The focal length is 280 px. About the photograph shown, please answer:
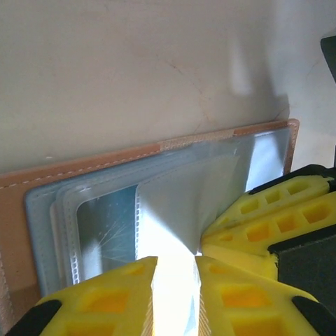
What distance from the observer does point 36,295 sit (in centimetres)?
9.0

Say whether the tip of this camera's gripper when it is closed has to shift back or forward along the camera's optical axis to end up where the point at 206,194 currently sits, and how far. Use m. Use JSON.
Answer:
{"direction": "forward", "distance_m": 0.032}

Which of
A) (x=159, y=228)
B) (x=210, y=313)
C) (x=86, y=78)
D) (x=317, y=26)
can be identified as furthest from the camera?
(x=317, y=26)

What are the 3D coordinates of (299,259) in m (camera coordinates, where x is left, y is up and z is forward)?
(-0.045, -0.031, 0.093)

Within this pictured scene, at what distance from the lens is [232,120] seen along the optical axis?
0.426ft

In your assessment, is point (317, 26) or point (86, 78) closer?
point (86, 78)

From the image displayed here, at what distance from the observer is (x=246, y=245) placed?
0.10 m

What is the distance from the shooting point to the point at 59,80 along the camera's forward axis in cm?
7.7

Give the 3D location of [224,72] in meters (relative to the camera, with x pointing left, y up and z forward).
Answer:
(-0.024, 0.041, 0.117)

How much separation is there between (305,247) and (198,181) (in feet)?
0.16

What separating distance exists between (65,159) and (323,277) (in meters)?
0.10

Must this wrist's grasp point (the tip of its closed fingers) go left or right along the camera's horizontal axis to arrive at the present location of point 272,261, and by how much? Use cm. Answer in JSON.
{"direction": "right", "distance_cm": 3.3}

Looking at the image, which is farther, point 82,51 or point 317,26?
point 317,26

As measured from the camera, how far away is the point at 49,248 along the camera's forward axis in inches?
3.35

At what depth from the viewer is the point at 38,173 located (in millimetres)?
80

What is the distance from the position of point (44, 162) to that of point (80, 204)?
0.02 meters

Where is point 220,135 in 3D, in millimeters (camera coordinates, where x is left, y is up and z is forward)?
(-24, 15, 126)

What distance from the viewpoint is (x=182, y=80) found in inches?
4.08

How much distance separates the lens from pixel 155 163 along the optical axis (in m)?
0.10

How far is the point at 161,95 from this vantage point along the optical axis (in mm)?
100

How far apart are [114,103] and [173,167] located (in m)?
0.03

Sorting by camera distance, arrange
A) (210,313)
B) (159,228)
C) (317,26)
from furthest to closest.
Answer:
1. (317,26)
2. (159,228)
3. (210,313)

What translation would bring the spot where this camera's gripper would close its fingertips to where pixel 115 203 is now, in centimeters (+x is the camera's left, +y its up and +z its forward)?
(2.1, 2.3, 0.1)

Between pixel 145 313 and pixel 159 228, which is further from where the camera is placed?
pixel 159 228

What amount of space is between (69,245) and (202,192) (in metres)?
0.06

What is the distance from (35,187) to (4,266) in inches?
1.03

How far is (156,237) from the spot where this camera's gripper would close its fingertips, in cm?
2.1
